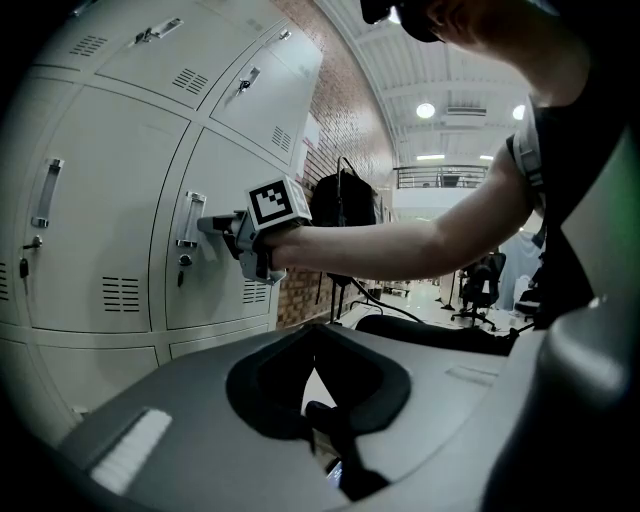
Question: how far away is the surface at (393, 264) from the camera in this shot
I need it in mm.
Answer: 182 mm.

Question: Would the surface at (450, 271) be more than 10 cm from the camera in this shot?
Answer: Yes.

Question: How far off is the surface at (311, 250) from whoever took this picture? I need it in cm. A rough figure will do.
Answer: 19 cm.

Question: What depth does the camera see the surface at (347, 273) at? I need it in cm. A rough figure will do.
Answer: 20 cm.

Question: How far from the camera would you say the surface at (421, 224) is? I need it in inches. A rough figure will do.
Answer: 7 in.

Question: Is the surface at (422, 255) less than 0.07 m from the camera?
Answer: No.

